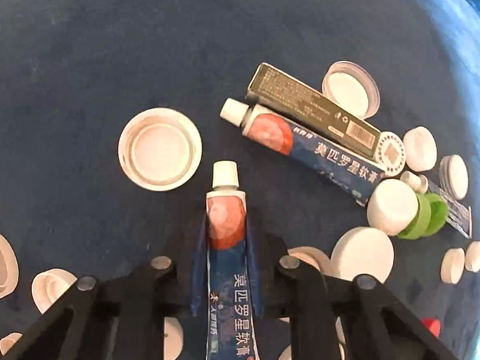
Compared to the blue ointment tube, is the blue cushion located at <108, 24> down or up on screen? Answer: up
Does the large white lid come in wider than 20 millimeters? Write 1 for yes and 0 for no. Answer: 1
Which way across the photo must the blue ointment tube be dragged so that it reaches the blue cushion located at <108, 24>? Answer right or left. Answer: left
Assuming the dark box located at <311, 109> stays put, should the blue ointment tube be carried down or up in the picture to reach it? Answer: up
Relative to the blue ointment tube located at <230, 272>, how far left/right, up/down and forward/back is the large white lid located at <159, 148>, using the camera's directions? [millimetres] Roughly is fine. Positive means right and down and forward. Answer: [-34, -54, +19]
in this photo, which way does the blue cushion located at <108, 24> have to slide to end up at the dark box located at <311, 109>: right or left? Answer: right
